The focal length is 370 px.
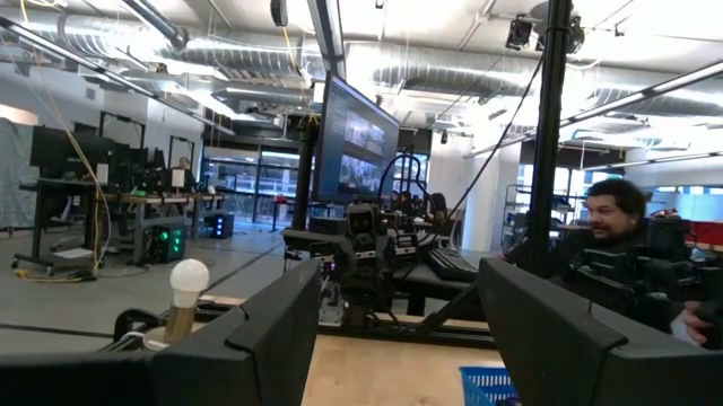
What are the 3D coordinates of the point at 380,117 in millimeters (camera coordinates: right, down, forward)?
(68, -384, 1574)

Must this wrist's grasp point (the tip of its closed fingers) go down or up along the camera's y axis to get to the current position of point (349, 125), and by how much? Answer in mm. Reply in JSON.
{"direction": "up", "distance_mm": 317}

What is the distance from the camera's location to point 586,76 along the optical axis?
4.200 meters

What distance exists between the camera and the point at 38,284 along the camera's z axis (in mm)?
3416

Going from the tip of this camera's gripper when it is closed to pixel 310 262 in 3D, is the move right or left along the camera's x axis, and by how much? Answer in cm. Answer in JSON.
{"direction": "left", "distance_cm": 2.5}

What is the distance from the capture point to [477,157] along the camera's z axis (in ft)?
18.903

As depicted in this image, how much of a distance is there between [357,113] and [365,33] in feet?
10.945

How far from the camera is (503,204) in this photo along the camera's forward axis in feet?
18.713

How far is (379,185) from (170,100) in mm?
5223

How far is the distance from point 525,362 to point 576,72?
16.574 ft

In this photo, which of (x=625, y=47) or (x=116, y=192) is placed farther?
(x=116, y=192)

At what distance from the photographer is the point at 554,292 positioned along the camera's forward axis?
0.079 m

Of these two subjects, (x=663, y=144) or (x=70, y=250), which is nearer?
(x=70, y=250)

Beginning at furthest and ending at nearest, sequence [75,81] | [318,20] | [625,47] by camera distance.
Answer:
[75,81] > [625,47] > [318,20]

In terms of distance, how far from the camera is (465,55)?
4370mm

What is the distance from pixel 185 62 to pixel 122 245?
2439mm

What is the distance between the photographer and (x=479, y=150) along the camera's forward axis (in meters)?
5.662

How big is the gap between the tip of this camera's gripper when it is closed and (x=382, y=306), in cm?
75.2

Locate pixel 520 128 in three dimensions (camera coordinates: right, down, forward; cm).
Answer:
(233.7, -118.7, 546.3)

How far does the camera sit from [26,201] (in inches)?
192.89

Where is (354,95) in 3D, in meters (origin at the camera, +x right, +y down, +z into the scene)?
(-0.038, -0.416, 1.360)

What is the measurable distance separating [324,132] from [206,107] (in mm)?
5432

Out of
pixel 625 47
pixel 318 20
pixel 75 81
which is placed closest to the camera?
pixel 318 20

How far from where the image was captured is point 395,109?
551.3 cm

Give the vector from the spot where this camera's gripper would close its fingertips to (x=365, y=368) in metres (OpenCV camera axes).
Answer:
(-0.008, 0.257, 0.513)

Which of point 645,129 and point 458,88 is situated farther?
point 645,129

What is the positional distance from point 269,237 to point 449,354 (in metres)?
5.396
